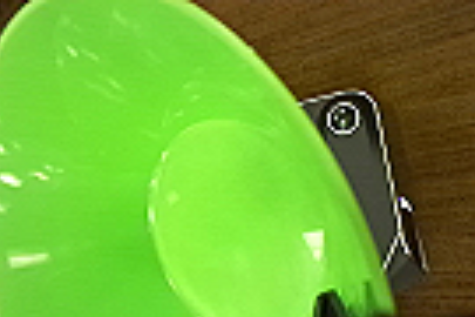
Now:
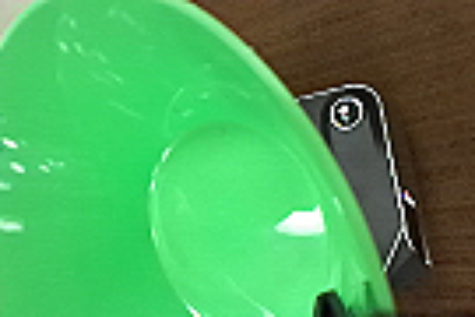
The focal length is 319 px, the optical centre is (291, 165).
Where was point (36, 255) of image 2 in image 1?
out of view
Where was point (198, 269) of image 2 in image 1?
out of view
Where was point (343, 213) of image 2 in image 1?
moved
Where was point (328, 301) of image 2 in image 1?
on the gripper
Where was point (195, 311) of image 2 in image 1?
out of view
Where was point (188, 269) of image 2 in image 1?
out of view
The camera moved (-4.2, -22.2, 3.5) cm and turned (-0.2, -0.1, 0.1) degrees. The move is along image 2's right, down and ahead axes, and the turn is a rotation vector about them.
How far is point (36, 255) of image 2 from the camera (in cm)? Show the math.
Match in image 1: out of view, so can't triangulate
Depth by eye ≈ 17.0 cm
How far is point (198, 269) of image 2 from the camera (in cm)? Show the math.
Match in image 1: out of view, so can't triangulate
Depth by eye ≈ 18.1 cm
